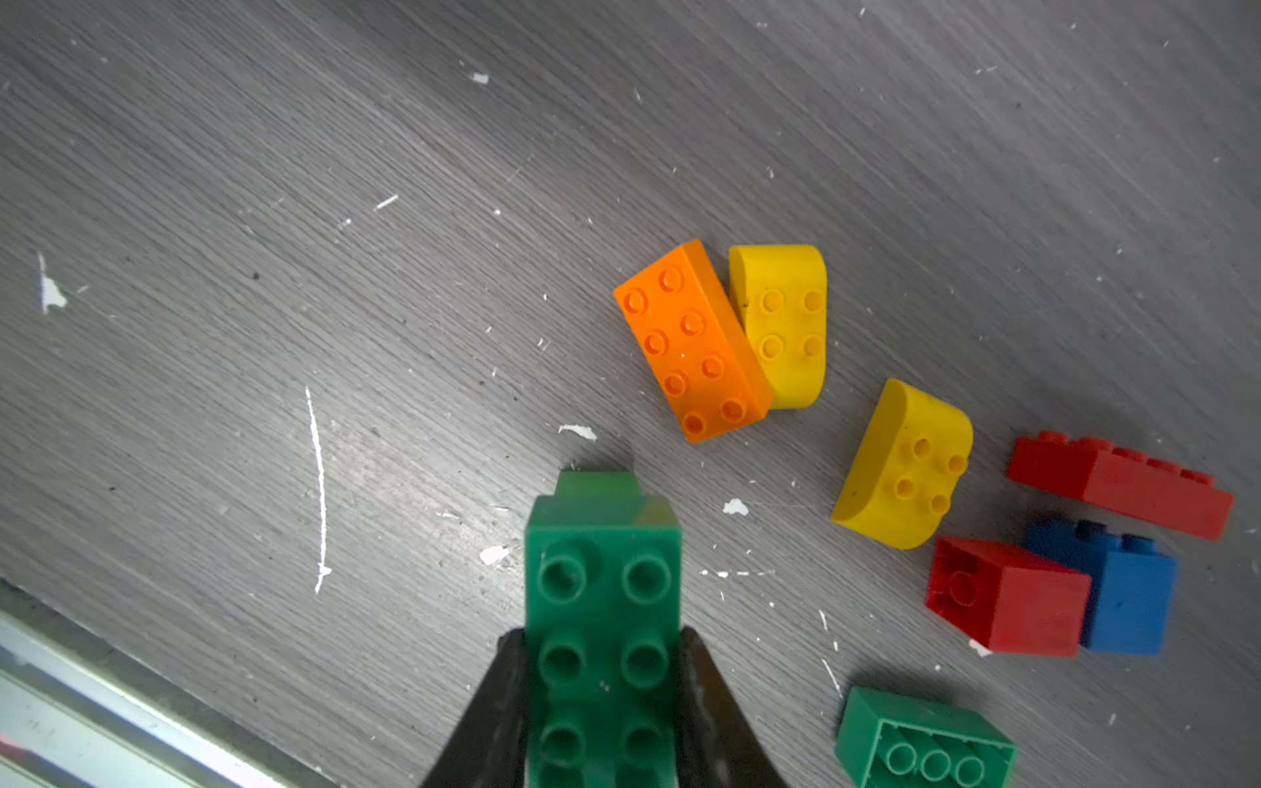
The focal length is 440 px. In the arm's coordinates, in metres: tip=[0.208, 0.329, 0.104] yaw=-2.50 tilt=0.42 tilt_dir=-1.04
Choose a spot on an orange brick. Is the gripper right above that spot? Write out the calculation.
Orange brick: pixel (676, 307)
Going straight down, the gripper lands at: (610, 649)
Error right in the image ≈ 0.026 m
Error up in the image ≈ 0.078 m
Image right, in the arm's axes = (cos(yaw), sin(yaw)) = (cos(-2.50), sin(-2.50)) = (-0.801, -0.598)
Image up, in the arm's axes = (-sin(yaw), cos(yaw)) = (0.598, -0.801)
Move = error right × image right + error up × image up = 0.026 × (-0.801, -0.598) + 0.078 × (0.598, -0.801) = (0.026, -0.078) m
Goal = tip + move = (0.208, 0.329) + (0.026, -0.078) = (0.234, 0.251) m
Length of the move = √(0.026² + (-0.078)²) = 0.082 m
Lined up (within 0.02 m)? 0.082 ≥ 0.02, so no
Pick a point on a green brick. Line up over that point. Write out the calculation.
Green brick: pixel (601, 534)
Going straight down, the gripper lands at: (610, 649)
Error right in the image ≈ -0.002 m
Error up in the image ≈ 0.028 m
Image right, in the arm's axes = (cos(yaw), sin(yaw)) = (cos(-2.50), sin(-2.50)) = (-0.801, -0.598)
Image up, in the arm's axes = (-sin(yaw), cos(yaw)) = (0.598, -0.801)
Move = error right × image right + error up × image up = -0.002 × (-0.801, -0.598) + 0.028 × (0.598, -0.801) = (0.018, -0.021) m
Goal = tip + move = (0.208, 0.329) + (0.018, -0.021) = (0.226, 0.308) m
Length of the move = √(0.018² + (-0.021)²) = 0.028 m
Lined up before the move (within 0.02 m)? 0.028 ≥ 0.02, so no
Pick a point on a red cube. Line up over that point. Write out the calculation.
Red cube: pixel (1000, 592)
Going straight down, the gripper lands at: (610, 649)
Error right in the image ≈ 0.154 m
Error up in the image ≈ -0.021 m (measured in the arm's xy plane; from this camera angle, the point appears above the landing spot)
Image right, in the arm's axes = (cos(yaw), sin(yaw)) = (cos(-2.50), sin(-2.50)) = (-0.801, -0.598)
Image up, in the arm's axes = (-sin(yaw), cos(yaw)) = (0.598, -0.801)
Move = error right × image right + error up × image up = 0.154 × (-0.801, -0.598) + (-0.021) × (0.598, -0.801) = (-0.136, -0.075) m
Goal = tip + move = (0.208, 0.329) + (-0.136, -0.075) = (0.072, 0.254) m
Length of the move = √((-0.136)² + (-0.075)²) = 0.155 m
Lined up before the move (within 0.02 m)? 0.155 ≥ 0.02, so no
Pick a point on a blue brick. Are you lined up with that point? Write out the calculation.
Blue brick: pixel (1131, 572)
Going straight down, the gripper lands at: (610, 649)
Error right in the image ≈ 0.206 m
Error up in the image ≈ -0.014 m (measured in the arm's xy plane; from this camera angle, the point appears above the landing spot)
Image right, in the arm's axes = (cos(yaw), sin(yaw)) = (cos(-2.50), sin(-2.50)) = (-0.801, -0.598)
Image up, in the arm's axes = (-sin(yaw), cos(yaw)) = (0.598, -0.801)
Move = error right × image right + error up × image up = 0.206 × (-0.801, -0.598) + (-0.014) × (0.598, -0.801) = (-0.173, -0.112) m
Goal = tip + move = (0.208, 0.329) + (-0.173, -0.112) = (0.035, 0.217) m
Length of the move = √((-0.173)² + (-0.112)²) = 0.206 m
Lined up (within 0.02 m)? 0.206 ≥ 0.02, so no
